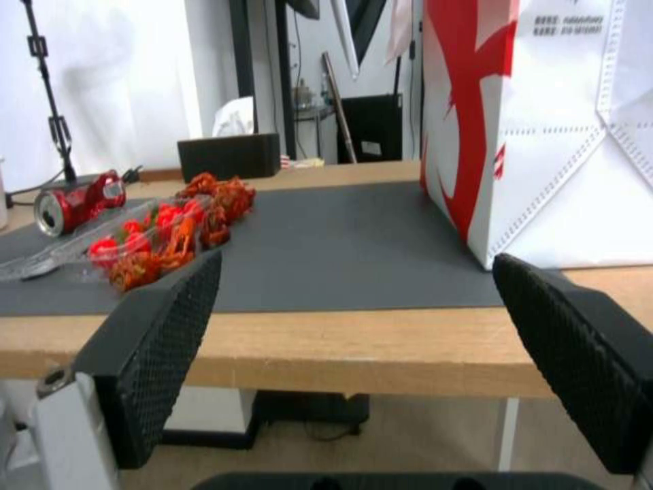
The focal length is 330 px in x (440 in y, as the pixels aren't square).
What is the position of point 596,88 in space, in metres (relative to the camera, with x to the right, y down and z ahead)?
(0.219, -0.096, 0.265)

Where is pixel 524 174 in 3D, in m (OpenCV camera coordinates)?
(0.168, -0.046, 0.279)

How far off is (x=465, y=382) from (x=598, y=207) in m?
0.189

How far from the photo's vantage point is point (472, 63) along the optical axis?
0.297 m

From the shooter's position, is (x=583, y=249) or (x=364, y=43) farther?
(x=364, y=43)

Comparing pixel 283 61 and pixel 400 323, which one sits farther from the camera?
pixel 283 61

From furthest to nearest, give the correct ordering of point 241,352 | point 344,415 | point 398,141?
point 398,141, point 344,415, point 241,352

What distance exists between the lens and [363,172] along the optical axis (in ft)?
2.439

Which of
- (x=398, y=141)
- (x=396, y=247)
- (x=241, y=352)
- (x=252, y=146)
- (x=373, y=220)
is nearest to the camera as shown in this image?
(x=241, y=352)

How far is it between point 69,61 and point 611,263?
3.927 ft

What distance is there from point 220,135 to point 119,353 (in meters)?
0.825

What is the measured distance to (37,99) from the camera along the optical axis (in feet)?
3.047

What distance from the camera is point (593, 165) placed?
0.277 metres

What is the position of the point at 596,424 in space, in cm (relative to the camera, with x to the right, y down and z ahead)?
(6.3, 3.1, 7.6)

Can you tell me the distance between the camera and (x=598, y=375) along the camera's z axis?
74 mm

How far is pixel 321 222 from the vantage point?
1.556 ft

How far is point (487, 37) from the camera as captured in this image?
27.5 cm

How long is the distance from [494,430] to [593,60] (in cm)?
121.2

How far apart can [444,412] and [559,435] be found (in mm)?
387

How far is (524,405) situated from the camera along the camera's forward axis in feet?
4.132

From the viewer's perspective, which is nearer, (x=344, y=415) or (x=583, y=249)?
(x=583, y=249)

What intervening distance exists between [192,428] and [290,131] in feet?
3.338

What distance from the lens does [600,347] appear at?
2.89 inches
